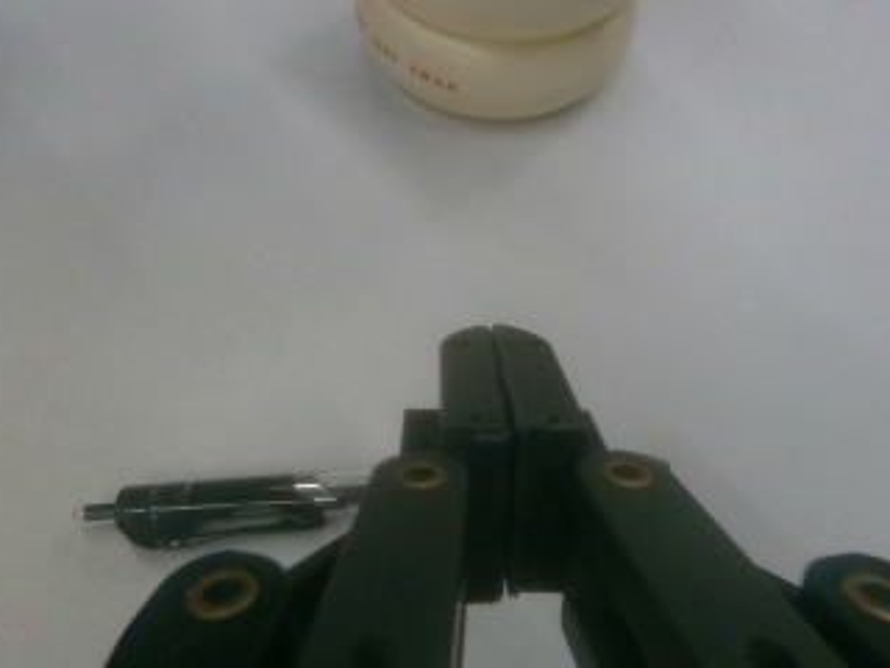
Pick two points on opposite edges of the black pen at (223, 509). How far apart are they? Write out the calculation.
Actual size ≈ 1.3 cm
Edge pixels: (221, 479), (225, 534)
Size in pixels = √((225 − 221)² + (534 − 479)²) = 55 px
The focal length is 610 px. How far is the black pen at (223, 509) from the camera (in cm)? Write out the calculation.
Depth = focal length × actual size / size in pixels = 610 × 1.3 / 55 = 14.4 cm
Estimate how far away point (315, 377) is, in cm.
17.3
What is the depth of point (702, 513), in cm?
6.3
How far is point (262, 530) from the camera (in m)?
0.15
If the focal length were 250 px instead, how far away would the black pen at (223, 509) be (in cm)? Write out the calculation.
Depth = focal length × actual size / size in pixels = 250 × 1.3 / 55 = 5.9 cm
